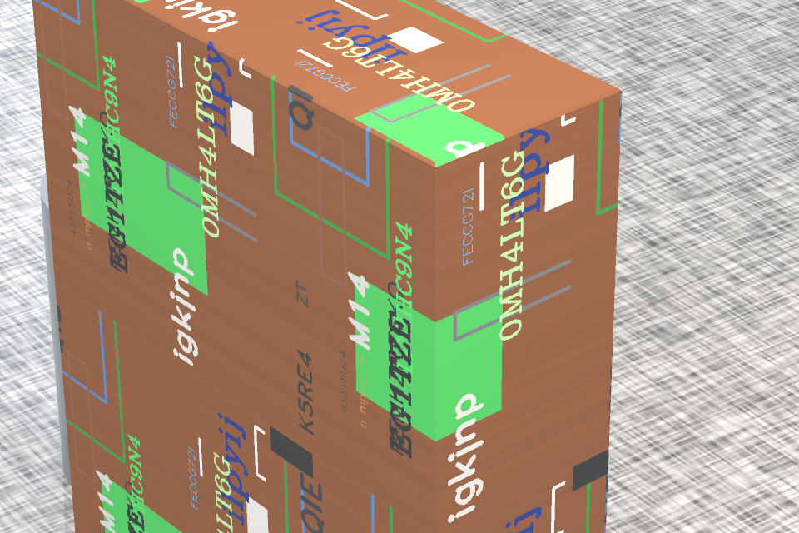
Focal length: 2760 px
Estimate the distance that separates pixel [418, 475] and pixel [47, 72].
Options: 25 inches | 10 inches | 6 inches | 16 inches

6 inches

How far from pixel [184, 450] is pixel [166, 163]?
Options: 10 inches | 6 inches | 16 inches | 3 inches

3 inches

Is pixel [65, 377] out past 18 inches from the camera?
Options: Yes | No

Yes

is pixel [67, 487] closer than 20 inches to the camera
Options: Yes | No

No

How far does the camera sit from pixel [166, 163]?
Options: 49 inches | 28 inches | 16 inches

28 inches

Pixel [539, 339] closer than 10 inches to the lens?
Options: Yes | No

No

